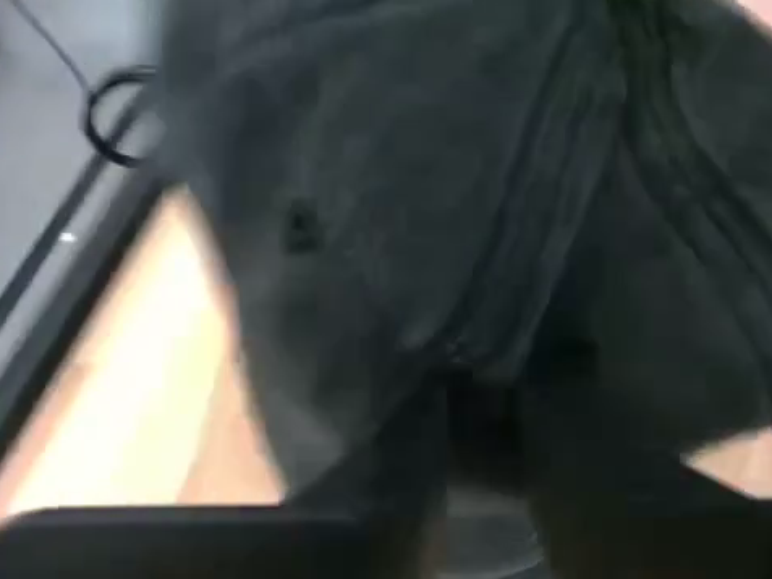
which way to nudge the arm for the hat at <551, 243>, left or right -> right
